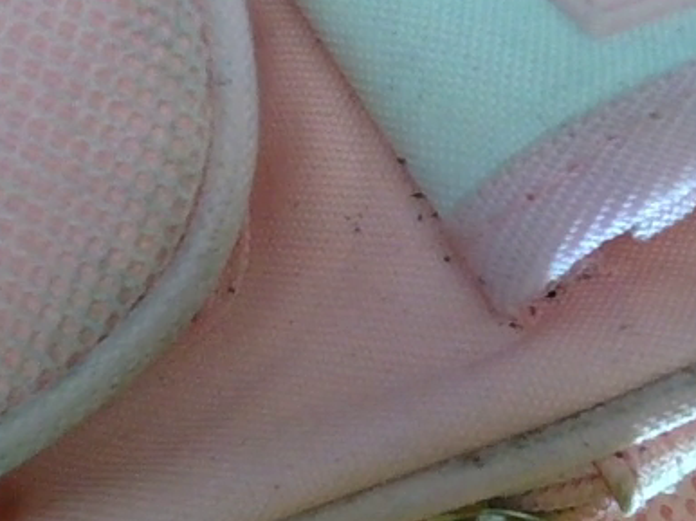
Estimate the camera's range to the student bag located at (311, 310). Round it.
About 7 centimeters from the camera.

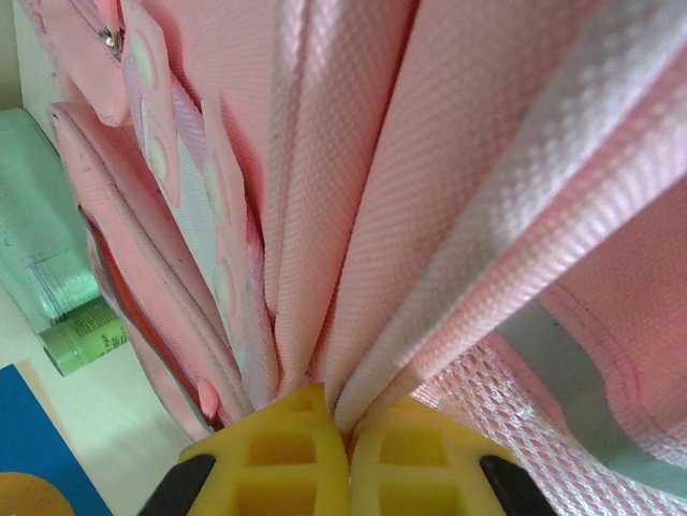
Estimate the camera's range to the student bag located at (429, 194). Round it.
About 6 centimeters from the camera.

